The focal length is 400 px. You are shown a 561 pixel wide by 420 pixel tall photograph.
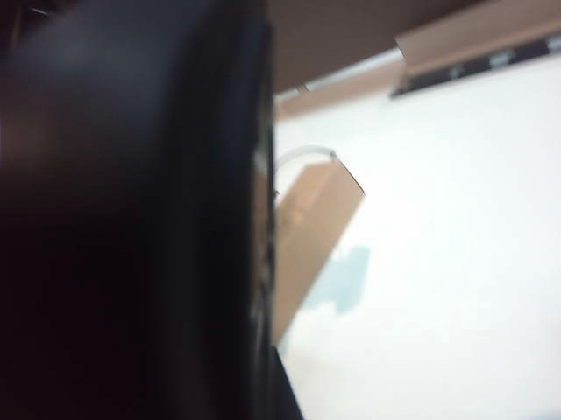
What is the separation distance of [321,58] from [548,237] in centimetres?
63.6

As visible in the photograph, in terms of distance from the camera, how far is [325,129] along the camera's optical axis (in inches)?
29.73

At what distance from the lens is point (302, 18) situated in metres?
0.787

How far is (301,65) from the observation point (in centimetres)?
89.5

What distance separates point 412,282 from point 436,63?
43.5cm

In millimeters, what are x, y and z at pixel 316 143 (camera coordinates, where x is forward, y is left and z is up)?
(740, -58, 121)

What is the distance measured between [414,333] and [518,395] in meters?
0.093

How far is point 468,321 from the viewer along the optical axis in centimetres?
32.6

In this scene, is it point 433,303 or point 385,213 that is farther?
point 385,213

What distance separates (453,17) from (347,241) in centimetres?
39.9

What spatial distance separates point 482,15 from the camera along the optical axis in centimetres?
58.0

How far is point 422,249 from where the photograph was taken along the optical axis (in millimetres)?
407

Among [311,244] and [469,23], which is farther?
[469,23]

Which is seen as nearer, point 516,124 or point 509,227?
point 509,227

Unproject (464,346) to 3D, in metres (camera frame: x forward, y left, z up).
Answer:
(0.314, -0.140, -0.109)

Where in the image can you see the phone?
(132, 211)

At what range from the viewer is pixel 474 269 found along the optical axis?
1.165ft

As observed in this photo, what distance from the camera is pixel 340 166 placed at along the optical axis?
19.85 inches
